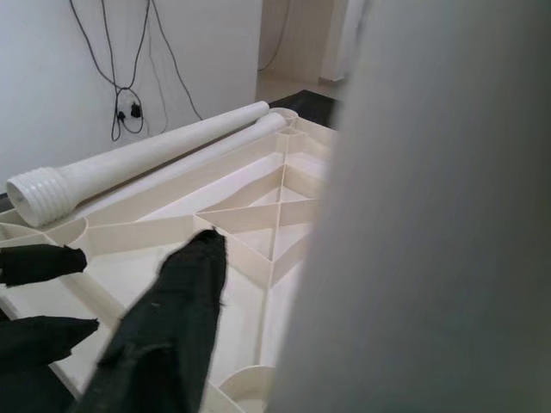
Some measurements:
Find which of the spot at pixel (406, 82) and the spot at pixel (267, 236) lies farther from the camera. the spot at pixel (267, 236)
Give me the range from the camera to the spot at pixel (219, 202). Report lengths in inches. 16.8 in
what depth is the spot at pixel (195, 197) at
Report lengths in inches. 16.7 in
